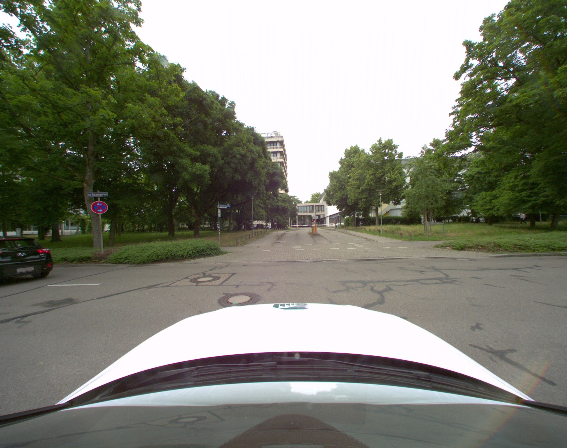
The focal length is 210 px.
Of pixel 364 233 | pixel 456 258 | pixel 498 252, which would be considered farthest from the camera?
pixel 364 233

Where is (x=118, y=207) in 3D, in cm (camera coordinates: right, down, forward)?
(-1387, -126, 1737)

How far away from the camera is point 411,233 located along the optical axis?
17980 millimetres

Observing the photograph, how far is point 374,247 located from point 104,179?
1828 cm

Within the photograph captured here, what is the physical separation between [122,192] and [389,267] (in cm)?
1816

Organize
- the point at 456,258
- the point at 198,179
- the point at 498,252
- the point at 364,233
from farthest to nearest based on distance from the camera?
the point at 364,233 → the point at 198,179 → the point at 498,252 → the point at 456,258

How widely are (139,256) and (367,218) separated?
37.4 metres

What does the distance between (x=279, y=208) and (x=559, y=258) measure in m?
36.3

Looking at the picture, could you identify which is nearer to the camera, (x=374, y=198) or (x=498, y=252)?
(x=498, y=252)

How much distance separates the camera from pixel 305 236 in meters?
21.3

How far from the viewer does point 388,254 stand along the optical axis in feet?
32.6

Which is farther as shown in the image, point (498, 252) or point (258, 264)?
point (498, 252)

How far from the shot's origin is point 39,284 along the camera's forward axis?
6192mm

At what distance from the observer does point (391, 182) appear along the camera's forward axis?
2648cm

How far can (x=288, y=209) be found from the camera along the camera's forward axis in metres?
44.5

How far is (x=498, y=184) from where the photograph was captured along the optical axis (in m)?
20.4

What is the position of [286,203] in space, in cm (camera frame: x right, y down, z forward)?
(-13, -457, 5062)

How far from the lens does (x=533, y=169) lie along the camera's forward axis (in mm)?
15193

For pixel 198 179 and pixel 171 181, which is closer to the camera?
pixel 198 179

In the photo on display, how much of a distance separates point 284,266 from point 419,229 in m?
17.2

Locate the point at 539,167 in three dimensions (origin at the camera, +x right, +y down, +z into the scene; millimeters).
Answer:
(17827, -3862, 14993)

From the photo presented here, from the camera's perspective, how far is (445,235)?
16.2m

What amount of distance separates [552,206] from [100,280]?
91.2 ft
